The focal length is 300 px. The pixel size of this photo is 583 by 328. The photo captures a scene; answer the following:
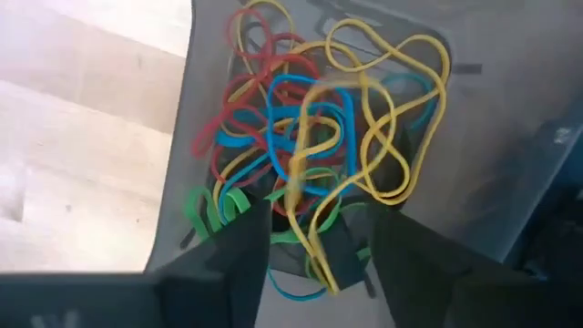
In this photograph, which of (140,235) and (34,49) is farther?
(140,235)

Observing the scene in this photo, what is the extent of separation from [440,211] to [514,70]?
0.298ft

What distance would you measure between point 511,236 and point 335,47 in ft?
0.530

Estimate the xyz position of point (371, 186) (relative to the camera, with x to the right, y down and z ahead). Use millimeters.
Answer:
(43, 13, 156)

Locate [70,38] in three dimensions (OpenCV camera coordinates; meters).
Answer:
(-0.123, -0.069, 0.163)

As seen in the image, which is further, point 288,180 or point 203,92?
point 203,92

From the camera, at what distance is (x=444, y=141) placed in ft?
0.572

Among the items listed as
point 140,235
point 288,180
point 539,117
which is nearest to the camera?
point 288,180

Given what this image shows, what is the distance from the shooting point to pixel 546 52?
0.158 meters

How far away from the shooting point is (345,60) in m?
0.159

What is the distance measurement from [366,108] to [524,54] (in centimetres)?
9.5

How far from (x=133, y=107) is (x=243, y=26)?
0.081m

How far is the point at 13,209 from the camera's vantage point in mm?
197

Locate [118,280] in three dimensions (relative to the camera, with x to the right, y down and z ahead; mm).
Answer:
(-20, 13, 33)

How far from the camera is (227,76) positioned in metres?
0.167

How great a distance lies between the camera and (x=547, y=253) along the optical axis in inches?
6.16

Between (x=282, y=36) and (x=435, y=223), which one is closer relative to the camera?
(x=282, y=36)

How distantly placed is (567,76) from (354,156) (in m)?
0.129

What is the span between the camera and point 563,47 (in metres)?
0.157

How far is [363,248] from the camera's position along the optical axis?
18.9 centimetres

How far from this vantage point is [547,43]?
0.512 feet

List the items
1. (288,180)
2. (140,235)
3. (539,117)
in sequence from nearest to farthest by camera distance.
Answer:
(288,180)
(539,117)
(140,235)

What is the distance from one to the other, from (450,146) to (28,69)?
25.1cm
